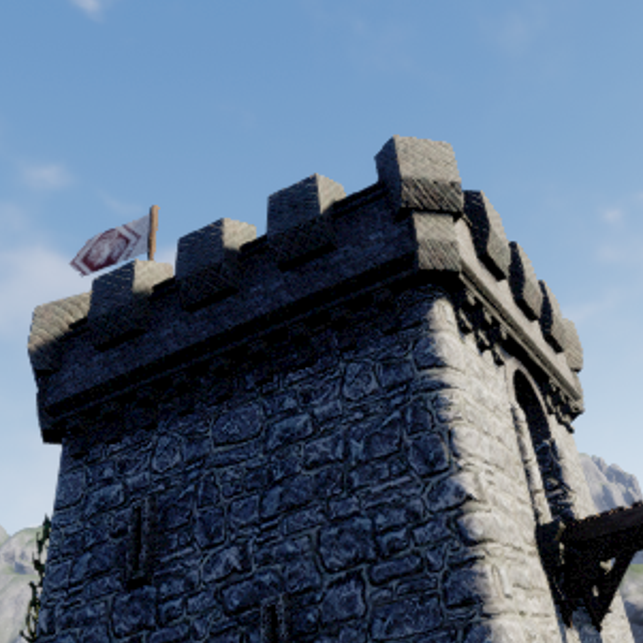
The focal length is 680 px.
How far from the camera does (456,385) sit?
12397 millimetres

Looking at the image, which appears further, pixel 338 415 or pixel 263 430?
pixel 263 430

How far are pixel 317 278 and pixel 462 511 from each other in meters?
5.64

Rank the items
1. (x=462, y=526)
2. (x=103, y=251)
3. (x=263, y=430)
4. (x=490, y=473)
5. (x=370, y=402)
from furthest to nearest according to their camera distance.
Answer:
(x=103, y=251)
(x=263, y=430)
(x=370, y=402)
(x=490, y=473)
(x=462, y=526)

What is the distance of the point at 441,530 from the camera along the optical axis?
11.3 meters

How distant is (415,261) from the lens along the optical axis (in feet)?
43.2

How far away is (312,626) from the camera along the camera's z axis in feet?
39.4

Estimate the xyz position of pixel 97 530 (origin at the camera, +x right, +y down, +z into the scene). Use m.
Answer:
(-4.43, 4.33, 15.72)

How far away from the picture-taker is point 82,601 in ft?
49.7

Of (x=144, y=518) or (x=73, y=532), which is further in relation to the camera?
(x=73, y=532)

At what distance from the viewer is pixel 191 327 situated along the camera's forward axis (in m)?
16.0

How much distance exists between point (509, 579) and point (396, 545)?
1.93 meters

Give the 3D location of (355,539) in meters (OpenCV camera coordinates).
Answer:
(0.69, 3.76, 12.16)

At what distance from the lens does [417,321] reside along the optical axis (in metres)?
13.2

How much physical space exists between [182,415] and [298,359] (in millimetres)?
3027

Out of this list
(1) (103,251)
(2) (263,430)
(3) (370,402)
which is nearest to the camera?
(3) (370,402)

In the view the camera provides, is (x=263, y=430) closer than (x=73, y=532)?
Yes

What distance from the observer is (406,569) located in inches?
449

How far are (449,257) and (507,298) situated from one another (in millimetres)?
3902

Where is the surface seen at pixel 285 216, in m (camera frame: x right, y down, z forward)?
(-0.68, -2.21, 14.96)

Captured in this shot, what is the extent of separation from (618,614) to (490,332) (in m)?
8.11

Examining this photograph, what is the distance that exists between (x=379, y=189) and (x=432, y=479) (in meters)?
6.26

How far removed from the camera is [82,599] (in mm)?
15174
